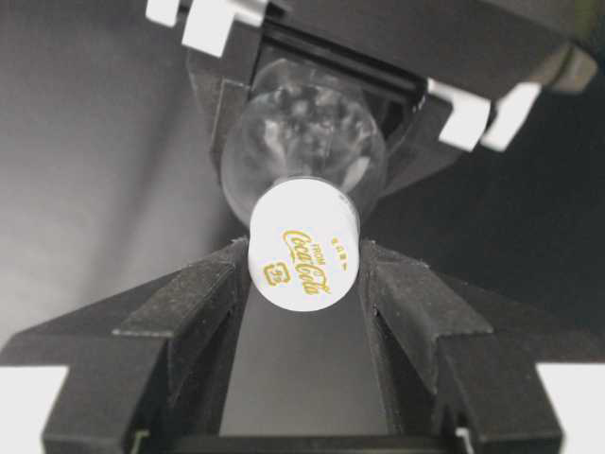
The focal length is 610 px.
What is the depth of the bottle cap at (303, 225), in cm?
17.6
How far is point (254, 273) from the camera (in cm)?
16.5
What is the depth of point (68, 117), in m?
0.352
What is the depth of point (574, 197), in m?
0.369
